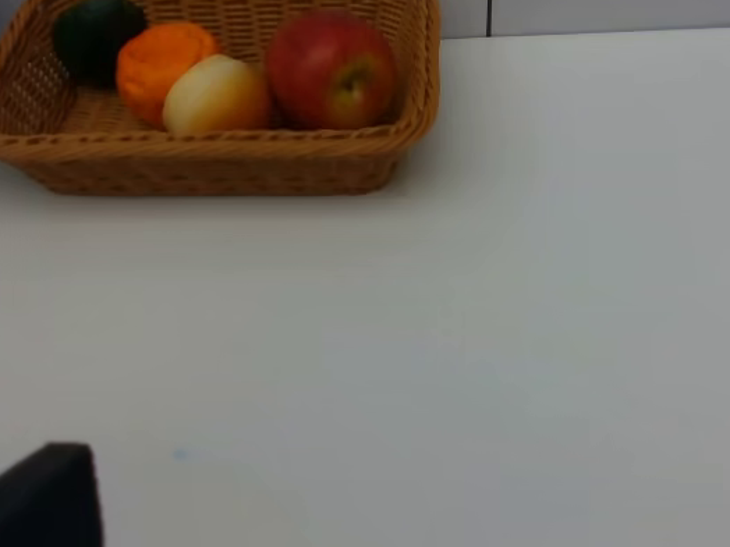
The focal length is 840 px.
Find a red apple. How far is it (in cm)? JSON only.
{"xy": [332, 71], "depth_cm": 52.5}
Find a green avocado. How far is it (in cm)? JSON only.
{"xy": [91, 32], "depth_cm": 59.3}
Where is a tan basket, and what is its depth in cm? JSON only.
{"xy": [71, 137], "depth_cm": 50.2}
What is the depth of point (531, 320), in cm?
48.3
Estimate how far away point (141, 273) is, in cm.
52.0
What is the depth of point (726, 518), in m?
0.397
